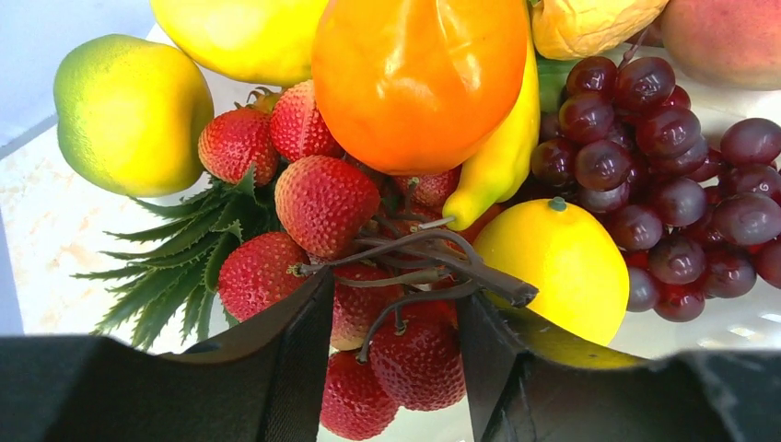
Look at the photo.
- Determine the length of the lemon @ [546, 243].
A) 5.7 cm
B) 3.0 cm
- A) 5.7 cm
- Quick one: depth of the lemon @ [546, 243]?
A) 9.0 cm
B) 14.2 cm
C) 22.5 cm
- B) 14.2 cm
